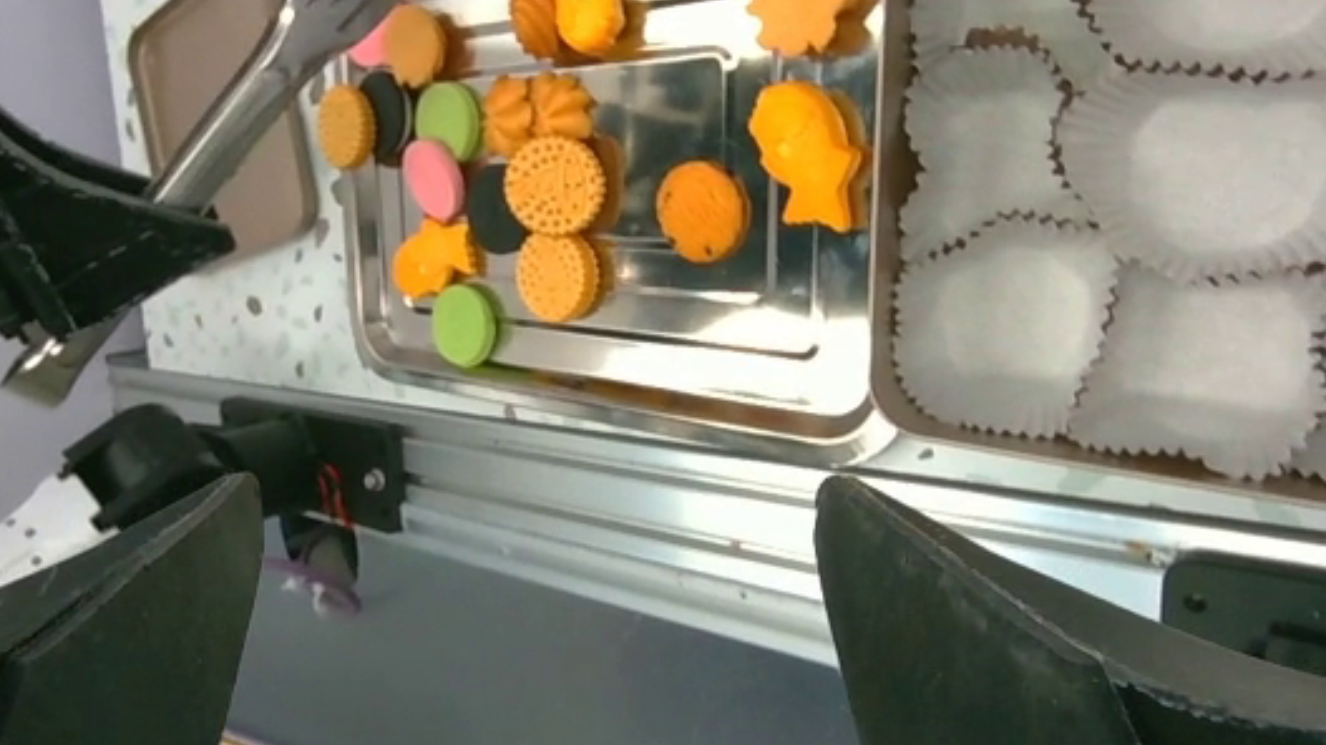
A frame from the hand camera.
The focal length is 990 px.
**Question:** If a visual-servo error is the cookies's pixel position minus the cups's, does the x part of that error point right or left?
(a) right (b) left
**Answer:** b

**Question:** After rotating the photo 90 degrees counterclockwise, is the cookies lower or higher than the cups?
(a) higher (b) lower
**Answer:** b

